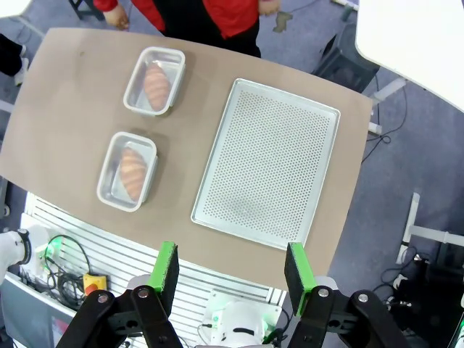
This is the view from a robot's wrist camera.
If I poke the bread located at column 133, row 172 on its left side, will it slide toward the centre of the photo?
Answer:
Yes
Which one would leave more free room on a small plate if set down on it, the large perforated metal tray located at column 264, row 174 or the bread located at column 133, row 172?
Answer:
The bread
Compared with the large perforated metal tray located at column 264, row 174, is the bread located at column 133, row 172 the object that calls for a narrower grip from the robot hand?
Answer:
Yes
